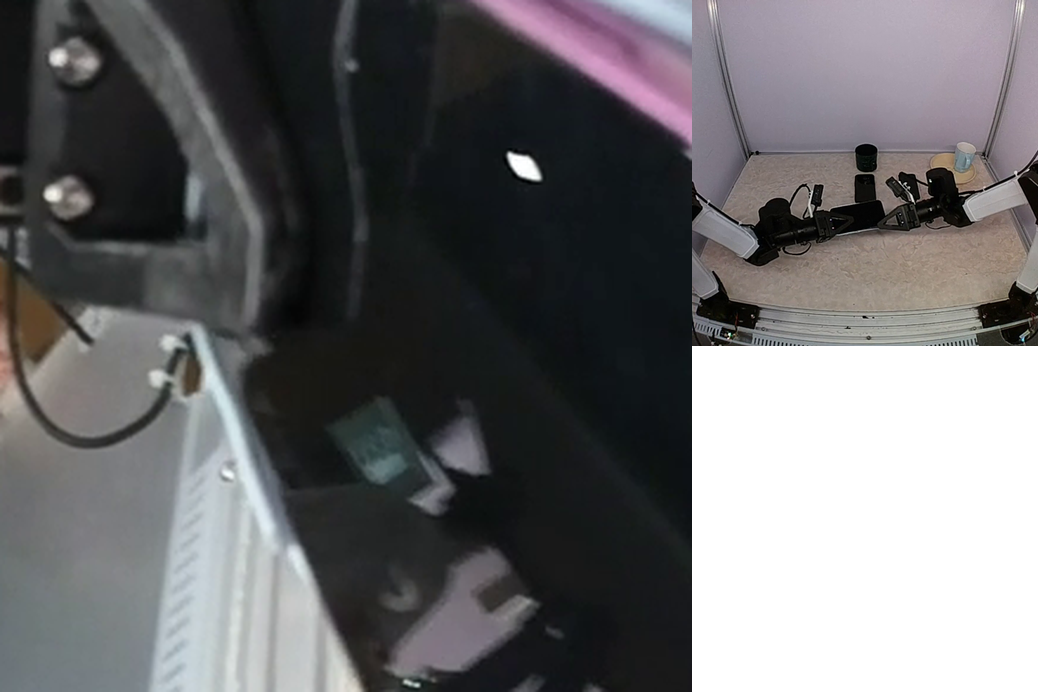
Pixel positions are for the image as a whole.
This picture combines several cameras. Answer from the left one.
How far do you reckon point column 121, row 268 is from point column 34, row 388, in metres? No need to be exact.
They're about 0.77 m apart.
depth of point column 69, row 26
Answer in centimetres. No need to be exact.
17 cm or so.
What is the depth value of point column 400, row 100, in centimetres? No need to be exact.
Approximately 10 cm.
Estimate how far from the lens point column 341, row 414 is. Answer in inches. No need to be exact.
It's 5 in away.
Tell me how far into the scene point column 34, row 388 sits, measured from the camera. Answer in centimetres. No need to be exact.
Roughly 91 cm from the viewpoint.
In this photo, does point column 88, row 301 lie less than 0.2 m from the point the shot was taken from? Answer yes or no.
yes
